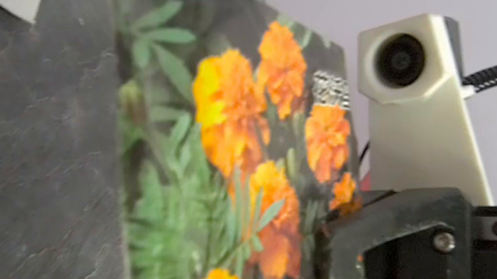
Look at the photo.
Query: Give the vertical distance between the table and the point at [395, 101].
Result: Approximately 150 mm.
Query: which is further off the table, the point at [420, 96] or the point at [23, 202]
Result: The point at [420, 96].
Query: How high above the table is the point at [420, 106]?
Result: Approximately 157 mm.
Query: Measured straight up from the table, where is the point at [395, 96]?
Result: Approximately 150 mm.
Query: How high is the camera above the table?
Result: Approximately 169 mm.
